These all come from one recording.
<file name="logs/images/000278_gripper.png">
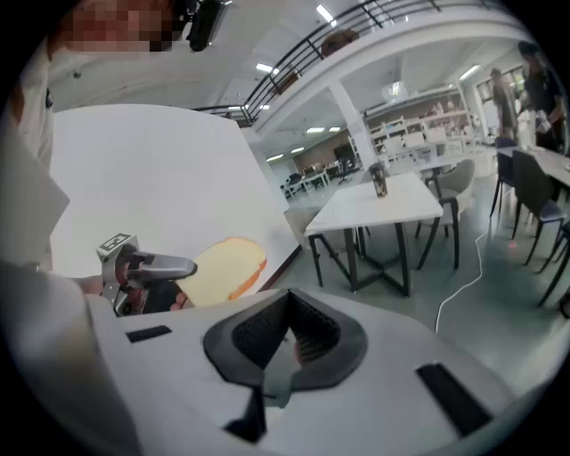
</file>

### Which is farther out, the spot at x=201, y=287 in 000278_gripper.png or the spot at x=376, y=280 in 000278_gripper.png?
The spot at x=376, y=280 in 000278_gripper.png

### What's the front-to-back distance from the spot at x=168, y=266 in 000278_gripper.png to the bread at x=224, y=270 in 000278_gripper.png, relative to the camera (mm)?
46mm

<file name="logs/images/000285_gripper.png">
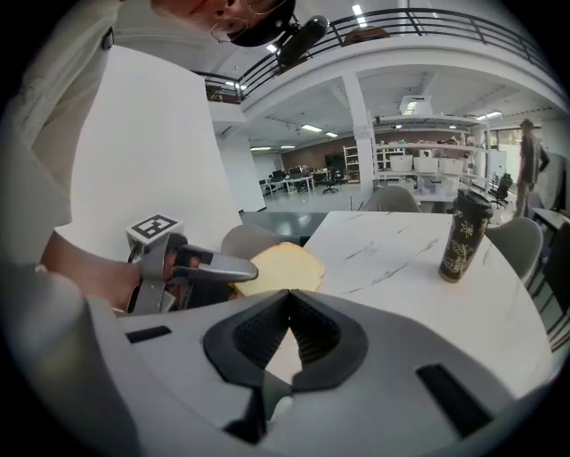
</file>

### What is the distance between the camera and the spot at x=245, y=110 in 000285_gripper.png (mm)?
2538mm

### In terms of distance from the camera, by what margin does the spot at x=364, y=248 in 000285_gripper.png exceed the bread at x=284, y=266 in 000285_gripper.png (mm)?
180mm

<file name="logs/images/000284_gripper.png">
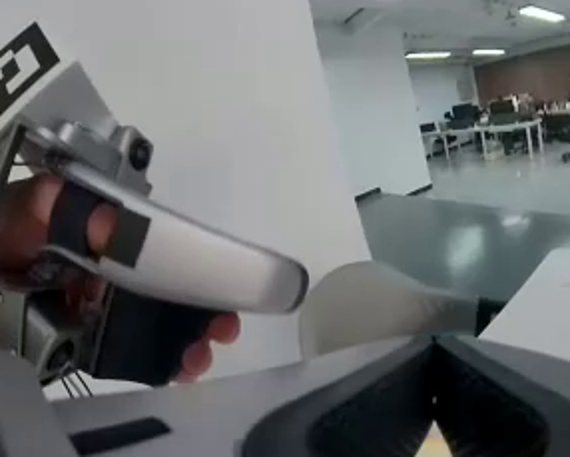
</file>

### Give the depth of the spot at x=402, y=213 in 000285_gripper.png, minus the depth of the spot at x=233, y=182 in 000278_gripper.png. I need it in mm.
-802mm

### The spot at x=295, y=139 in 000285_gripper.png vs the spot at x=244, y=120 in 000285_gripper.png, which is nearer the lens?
The spot at x=244, y=120 in 000285_gripper.png

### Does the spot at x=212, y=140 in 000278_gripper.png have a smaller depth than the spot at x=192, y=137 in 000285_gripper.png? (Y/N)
N

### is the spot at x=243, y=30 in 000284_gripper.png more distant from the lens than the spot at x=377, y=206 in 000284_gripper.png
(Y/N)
N

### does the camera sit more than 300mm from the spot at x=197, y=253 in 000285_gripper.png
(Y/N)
N

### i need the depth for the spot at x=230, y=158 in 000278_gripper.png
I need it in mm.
1315mm

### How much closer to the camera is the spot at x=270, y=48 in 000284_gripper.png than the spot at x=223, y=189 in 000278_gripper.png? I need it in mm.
215mm

